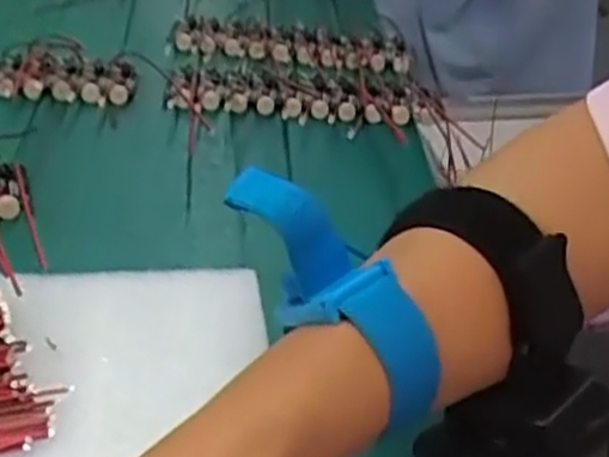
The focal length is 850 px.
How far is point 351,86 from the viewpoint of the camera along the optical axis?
518mm

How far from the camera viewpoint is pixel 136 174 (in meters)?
0.446

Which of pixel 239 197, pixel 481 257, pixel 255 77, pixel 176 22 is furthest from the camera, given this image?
pixel 176 22

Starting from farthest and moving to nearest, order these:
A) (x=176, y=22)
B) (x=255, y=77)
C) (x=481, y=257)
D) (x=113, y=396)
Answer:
1. (x=176, y=22)
2. (x=255, y=77)
3. (x=113, y=396)
4. (x=481, y=257)

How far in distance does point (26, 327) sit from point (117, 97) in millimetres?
210

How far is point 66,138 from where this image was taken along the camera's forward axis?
0.467m

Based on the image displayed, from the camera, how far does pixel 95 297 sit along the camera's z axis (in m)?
0.334

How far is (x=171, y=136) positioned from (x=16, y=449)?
22.6cm

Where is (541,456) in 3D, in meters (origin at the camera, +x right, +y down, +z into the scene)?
(0.070, 0.068, 0.252)

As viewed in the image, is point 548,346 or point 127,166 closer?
point 548,346

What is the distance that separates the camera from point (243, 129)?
47.9 centimetres

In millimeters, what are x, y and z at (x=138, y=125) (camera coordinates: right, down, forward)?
(-92, -58, 475)

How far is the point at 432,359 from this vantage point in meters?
0.224

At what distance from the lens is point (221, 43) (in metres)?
0.566

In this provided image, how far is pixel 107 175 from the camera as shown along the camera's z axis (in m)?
0.447

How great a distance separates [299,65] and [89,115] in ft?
0.476

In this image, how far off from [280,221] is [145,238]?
0.683ft

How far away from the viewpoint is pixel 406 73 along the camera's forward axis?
1.841 feet

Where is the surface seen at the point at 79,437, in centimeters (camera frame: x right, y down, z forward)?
(-7.3, 6.8, 27.8)

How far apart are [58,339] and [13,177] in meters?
0.121

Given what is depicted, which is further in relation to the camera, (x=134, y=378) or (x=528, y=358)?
(x=134, y=378)

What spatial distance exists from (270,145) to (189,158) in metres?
0.048

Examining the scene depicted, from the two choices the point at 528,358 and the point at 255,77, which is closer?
the point at 528,358
